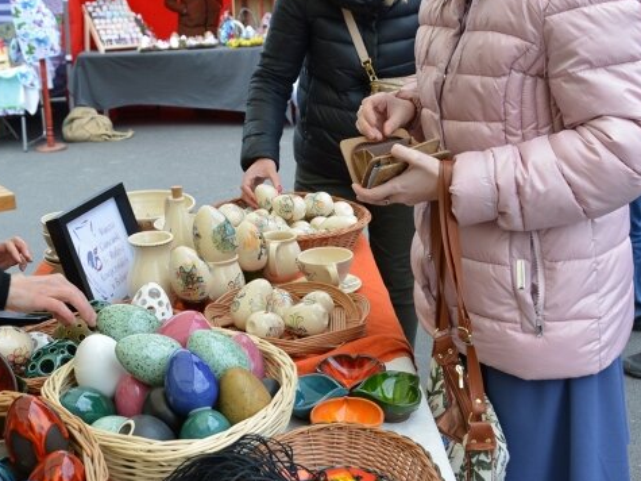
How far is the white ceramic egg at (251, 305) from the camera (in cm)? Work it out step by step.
Edge pixels: (232, 319), (271, 285)
Physical size: about 10.4 cm
Size in pixels = sqrt((271 - 232)^2 + (319 - 285)^2) = 52 px
Focal length: about 800 px
Depth = focal length * physical size / size in pixels = 800 * 10.4 / 52 = 160.0 cm
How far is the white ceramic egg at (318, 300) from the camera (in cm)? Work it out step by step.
Edge pixels: (302, 296), (333, 308)
Physical size: about 6.9 cm
Size in pixels = sqrt((333 - 302)^2 + (308 - 296)^2) = 33 px
Depth = focal length * physical size / size in pixels = 800 * 6.9 / 33 = 167.3 cm
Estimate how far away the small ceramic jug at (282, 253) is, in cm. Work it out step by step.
Edge pixels: (282, 230), (282, 282)
Physical size: about 12.2 cm
Size in pixels = 282 - 230 = 52 px
Depth = focal length * physical size / size in pixels = 800 * 12.2 / 52 = 187.7 cm
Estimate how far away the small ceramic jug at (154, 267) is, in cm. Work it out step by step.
Edge pixels: (165, 230), (166, 292)
Physical size: about 13.2 cm
Size in pixels = sqrt((166 - 165)^2 + (292 - 230)^2) = 62 px
Depth = focal length * physical size / size in pixels = 800 * 13.2 / 62 = 170.3 cm
